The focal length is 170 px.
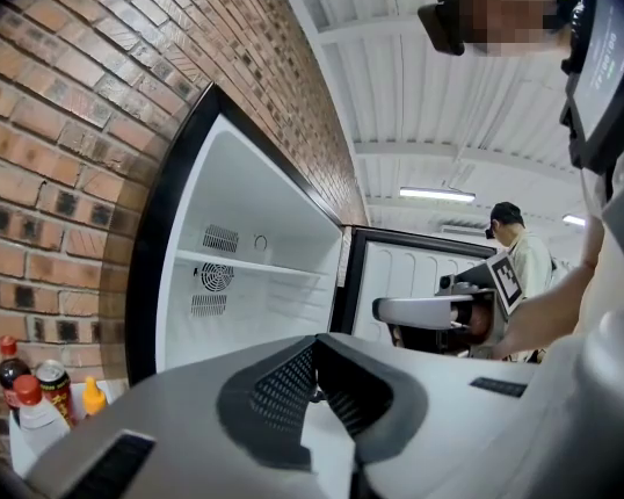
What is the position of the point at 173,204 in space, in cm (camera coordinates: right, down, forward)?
(-9.3, -3.0, 9.8)

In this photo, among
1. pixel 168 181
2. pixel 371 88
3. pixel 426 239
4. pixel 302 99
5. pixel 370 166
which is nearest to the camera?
pixel 168 181

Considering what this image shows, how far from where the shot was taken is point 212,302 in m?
0.33

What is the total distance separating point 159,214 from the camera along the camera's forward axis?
9.2 cm

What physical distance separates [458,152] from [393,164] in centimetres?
87.5

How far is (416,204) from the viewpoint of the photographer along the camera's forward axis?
2.99 meters

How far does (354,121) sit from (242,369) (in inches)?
91.06

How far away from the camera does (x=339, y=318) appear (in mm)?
407

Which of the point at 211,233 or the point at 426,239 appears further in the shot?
the point at 426,239

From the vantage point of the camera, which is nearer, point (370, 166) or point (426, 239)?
point (426, 239)

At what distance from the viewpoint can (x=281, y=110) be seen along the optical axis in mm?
652

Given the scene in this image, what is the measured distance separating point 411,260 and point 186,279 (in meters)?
0.48

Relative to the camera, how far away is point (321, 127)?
1.05 metres

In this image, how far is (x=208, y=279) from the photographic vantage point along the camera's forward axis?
31.5 cm

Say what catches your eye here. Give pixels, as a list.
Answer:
- bottles (26,400)
- can (55,381)
- brick wall (33,175)
- small yellow container (96,396)

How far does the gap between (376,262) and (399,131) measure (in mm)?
2144

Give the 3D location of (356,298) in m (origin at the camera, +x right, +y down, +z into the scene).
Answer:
(0.105, 0.117, 0.399)

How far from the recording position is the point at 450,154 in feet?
5.41
